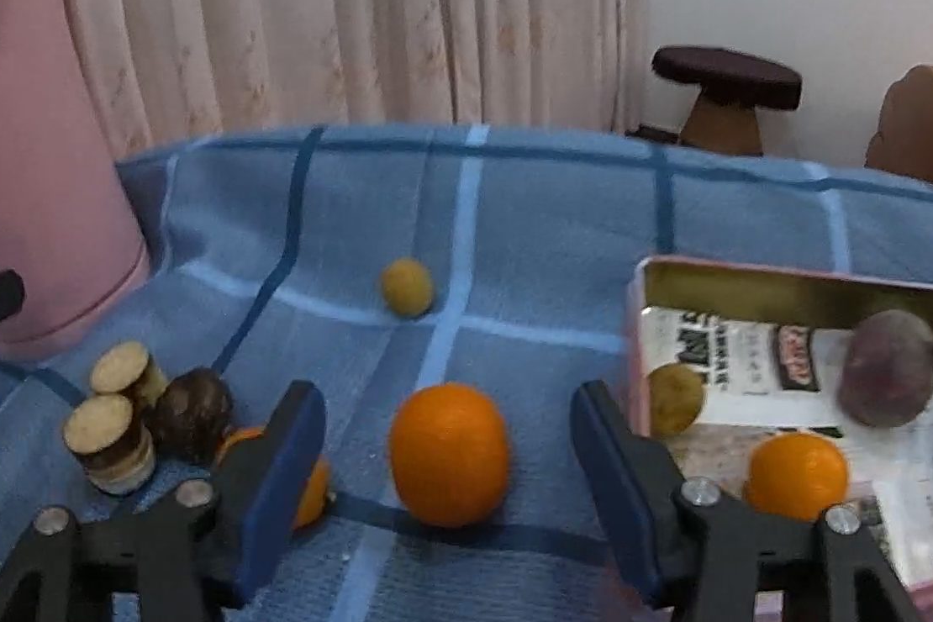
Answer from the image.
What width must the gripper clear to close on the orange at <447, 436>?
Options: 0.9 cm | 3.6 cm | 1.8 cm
3.6 cm
